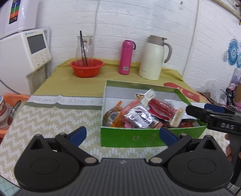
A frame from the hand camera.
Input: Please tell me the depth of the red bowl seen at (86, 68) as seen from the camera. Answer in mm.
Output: approximately 483 millimeters
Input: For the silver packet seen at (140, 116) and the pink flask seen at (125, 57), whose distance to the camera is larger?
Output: the pink flask
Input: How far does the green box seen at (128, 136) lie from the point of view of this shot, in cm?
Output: approximately 22.0 centimeters
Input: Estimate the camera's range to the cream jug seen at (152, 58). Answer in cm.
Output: approximately 57.7 centimeters
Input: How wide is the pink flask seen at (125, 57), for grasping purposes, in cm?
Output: approximately 6.5 centimeters
